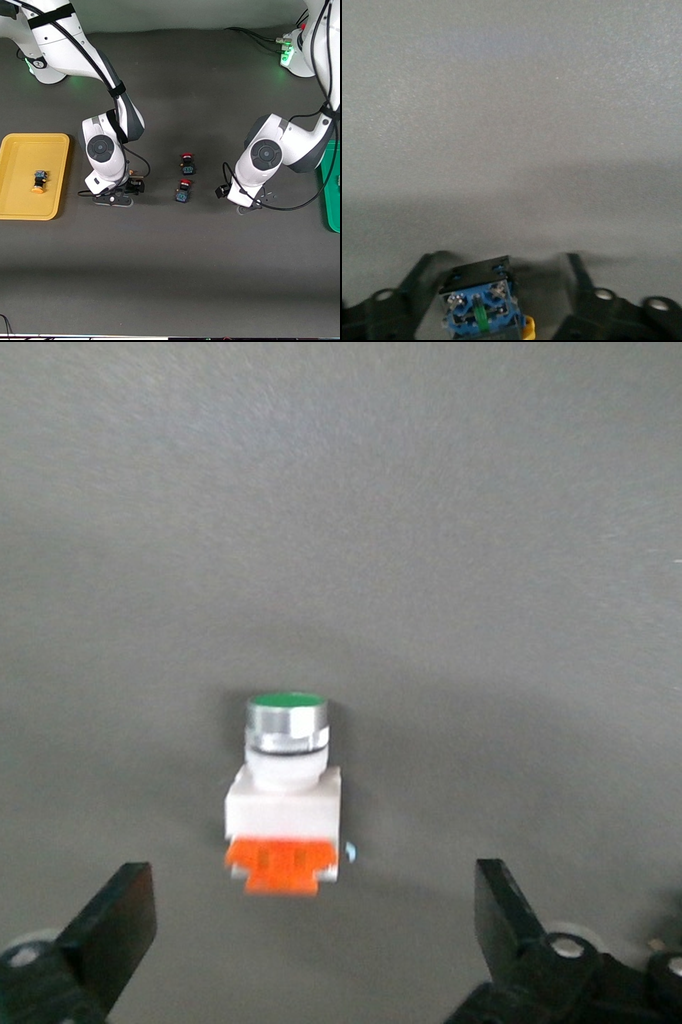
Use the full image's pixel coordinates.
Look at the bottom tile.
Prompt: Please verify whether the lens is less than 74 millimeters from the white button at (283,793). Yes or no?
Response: No.

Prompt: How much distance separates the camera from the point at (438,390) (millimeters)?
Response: 178

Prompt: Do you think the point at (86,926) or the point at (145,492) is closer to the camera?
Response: point at (86,926)

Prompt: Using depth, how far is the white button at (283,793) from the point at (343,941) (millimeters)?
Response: 82

